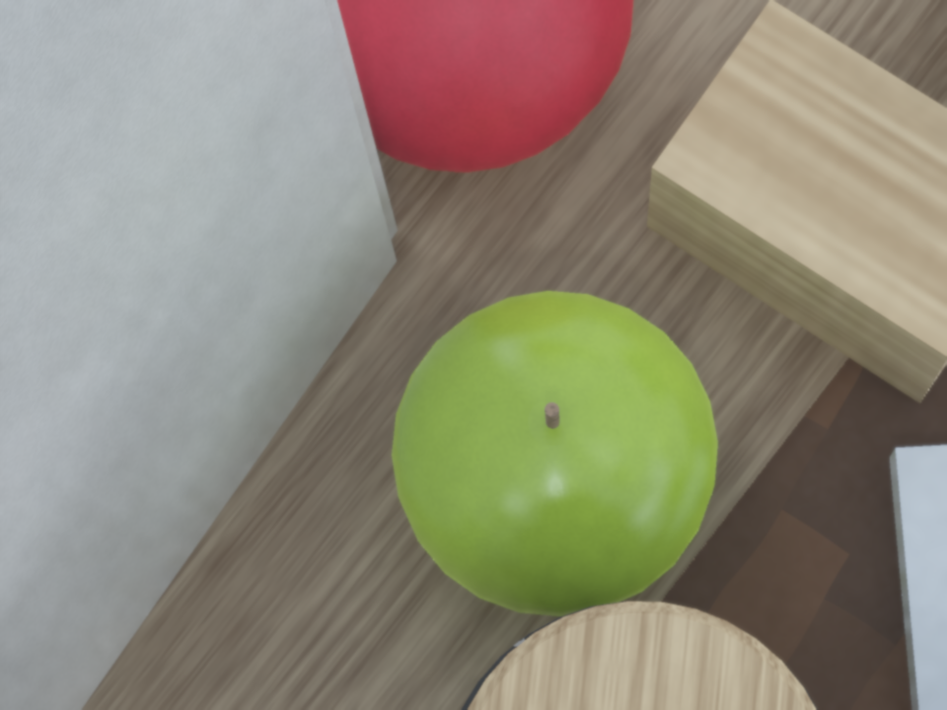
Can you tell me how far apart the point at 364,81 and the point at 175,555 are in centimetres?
9.9

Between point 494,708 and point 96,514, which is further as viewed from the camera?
point 96,514

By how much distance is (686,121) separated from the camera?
45.6 cm

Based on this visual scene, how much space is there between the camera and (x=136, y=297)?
358mm

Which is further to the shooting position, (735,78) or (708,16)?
(708,16)

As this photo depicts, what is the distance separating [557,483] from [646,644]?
2.79 inches

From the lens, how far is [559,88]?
450 millimetres

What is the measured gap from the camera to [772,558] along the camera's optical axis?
47.7 centimetres

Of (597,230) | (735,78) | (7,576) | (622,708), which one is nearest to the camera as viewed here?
(622,708)

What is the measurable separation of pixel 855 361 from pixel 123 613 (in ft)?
0.49

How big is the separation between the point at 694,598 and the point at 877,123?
0.10 meters

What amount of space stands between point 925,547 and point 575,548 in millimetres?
78

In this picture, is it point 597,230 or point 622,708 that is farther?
point 597,230

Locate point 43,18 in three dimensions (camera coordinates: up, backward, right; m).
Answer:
(0.037, -0.273, -0.048)

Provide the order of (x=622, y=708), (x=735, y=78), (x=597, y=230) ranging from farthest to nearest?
(x=597, y=230)
(x=735, y=78)
(x=622, y=708)

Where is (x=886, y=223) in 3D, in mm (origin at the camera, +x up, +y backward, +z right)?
(24, -450, 76)

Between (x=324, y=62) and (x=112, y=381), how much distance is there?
5.8 cm

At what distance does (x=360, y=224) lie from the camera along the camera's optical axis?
0.45 meters

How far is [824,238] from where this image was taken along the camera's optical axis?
1.476ft

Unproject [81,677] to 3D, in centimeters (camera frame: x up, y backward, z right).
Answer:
(-6.1, -46.0, -7.4)

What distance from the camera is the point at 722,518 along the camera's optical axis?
1.567 ft

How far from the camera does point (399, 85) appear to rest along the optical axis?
44.5cm

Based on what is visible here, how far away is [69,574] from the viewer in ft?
1.35
